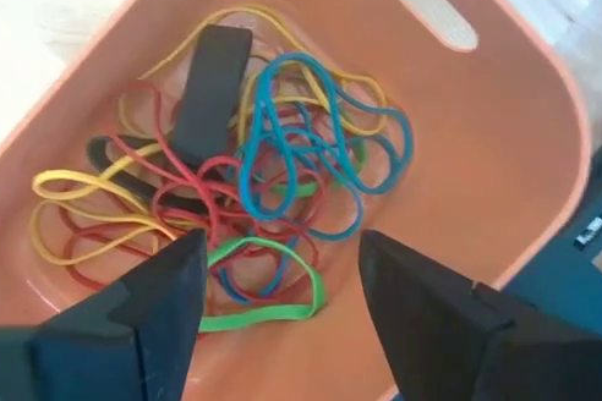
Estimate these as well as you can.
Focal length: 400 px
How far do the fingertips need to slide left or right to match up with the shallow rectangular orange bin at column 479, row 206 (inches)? Right by 2.8 inches
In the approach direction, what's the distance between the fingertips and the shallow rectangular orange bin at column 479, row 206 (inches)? 1.2 inches
